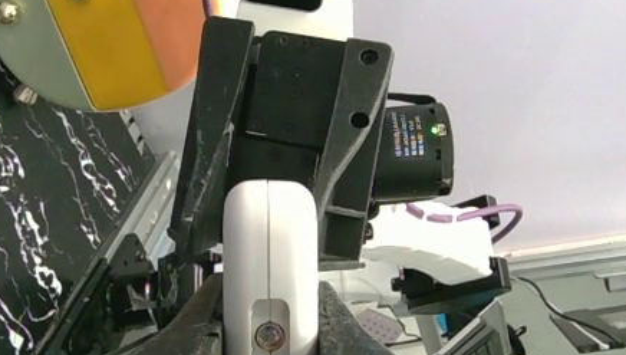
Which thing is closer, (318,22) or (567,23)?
(318,22)

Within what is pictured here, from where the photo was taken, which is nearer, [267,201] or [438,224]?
[267,201]

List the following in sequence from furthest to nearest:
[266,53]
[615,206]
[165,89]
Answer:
[615,206] > [165,89] > [266,53]

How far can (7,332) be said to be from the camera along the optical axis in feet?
1.80

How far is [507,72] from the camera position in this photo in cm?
80.6

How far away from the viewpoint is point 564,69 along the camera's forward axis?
793 millimetres

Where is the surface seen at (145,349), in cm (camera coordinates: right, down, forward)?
(-2.6, 2.6, 9.3)

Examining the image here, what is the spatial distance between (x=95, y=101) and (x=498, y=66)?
0.50 m

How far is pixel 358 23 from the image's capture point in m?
0.79

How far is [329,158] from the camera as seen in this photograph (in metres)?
0.24

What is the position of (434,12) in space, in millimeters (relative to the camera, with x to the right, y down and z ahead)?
(146, -200, 773)

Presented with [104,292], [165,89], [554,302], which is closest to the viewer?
[165,89]

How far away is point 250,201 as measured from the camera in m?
0.11

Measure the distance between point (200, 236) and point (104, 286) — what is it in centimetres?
52.4

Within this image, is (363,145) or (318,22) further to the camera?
(318,22)

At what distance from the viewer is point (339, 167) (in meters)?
0.24

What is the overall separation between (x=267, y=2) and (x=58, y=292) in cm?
45.3

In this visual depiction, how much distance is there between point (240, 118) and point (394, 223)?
0.736 ft

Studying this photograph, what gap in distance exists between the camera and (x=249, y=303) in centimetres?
10.4

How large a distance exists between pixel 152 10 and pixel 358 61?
0.33m

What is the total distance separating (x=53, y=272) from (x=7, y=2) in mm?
268

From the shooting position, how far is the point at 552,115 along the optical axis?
0.83m

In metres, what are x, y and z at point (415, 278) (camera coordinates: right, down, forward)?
(0.099, 0.098, 0.608)
